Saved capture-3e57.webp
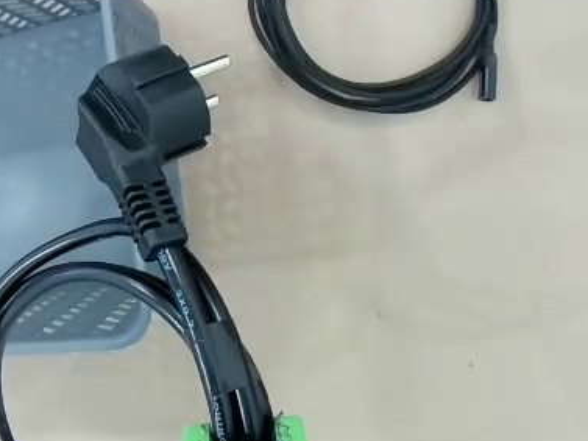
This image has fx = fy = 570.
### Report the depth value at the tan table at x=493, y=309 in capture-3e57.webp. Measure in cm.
39.3

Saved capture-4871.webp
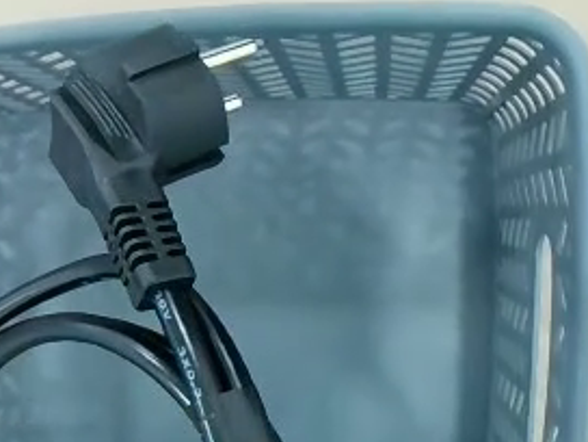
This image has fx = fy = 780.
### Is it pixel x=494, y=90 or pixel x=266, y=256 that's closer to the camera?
pixel x=494, y=90

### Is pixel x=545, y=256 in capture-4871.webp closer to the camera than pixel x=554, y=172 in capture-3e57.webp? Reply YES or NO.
YES

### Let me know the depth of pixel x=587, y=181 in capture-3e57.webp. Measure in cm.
37.7

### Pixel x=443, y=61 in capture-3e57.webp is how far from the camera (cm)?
36.2

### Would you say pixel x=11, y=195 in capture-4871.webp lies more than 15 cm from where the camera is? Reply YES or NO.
YES

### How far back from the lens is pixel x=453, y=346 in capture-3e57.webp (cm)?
39.8

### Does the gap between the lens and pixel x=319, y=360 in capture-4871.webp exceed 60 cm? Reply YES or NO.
NO

